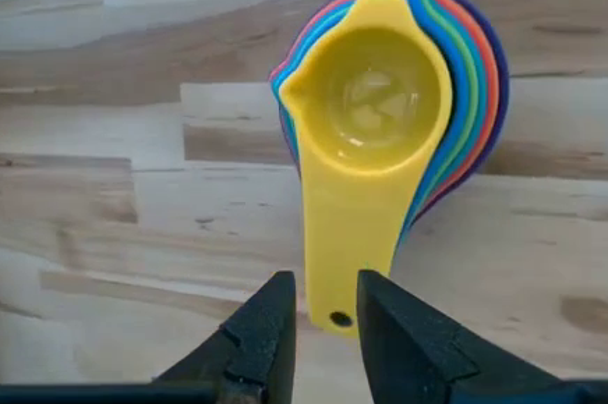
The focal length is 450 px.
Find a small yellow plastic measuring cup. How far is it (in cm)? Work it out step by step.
Location: (367, 89)
Opposite edges: (305, 253), (405, 1)
Size in pixels = √((405 - 305)² + (253 - 1)²) = 271 px
Actual size ≈ 9.7 cm
Distance = focal length · actual size / size in pixels = 450 · 9.7 / 271 = 16.1 cm
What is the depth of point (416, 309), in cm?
8.2
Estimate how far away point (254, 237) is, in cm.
26.9
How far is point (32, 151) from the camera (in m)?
0.312
